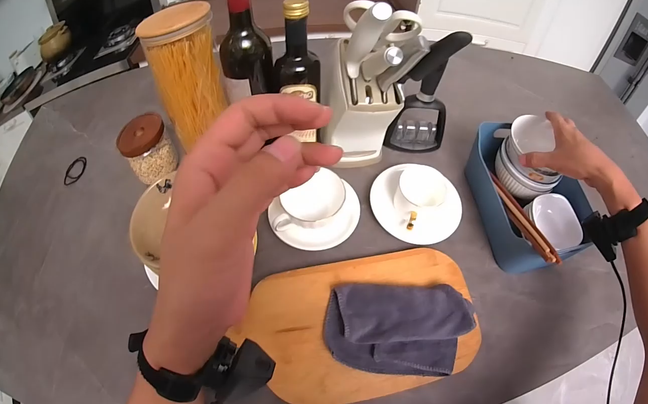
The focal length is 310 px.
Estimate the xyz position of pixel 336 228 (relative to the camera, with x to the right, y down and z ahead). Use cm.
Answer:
(1.6, 3.6, 41.9)

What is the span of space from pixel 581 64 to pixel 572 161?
1622 millimetres

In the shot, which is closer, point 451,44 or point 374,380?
point 451,44

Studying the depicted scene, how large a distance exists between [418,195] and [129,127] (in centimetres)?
48.2

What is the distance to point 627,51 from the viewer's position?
988 mm

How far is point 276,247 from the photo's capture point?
0.433 metres

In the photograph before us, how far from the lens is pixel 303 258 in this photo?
1.397 ft

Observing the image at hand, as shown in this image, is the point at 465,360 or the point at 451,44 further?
the point at 465,360

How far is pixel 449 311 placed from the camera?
33.7 centimetres

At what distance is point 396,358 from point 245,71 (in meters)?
0.410

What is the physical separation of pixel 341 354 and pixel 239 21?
42.4 centimetres

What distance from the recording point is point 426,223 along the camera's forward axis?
16.45 inches

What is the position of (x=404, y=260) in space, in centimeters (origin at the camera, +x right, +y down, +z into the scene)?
(10.9, 8.0, 41.0)

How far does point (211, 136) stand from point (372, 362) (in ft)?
0.994

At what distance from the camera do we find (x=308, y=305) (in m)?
0.377

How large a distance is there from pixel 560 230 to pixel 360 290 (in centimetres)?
33.6

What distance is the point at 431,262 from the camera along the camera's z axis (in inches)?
16.07

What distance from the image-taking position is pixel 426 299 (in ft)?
1.161

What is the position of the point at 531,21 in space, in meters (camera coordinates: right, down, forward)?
(0.895, -0.839, 0.984)

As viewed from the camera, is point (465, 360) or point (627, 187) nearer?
point (627, 187)

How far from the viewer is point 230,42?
0.347 metres
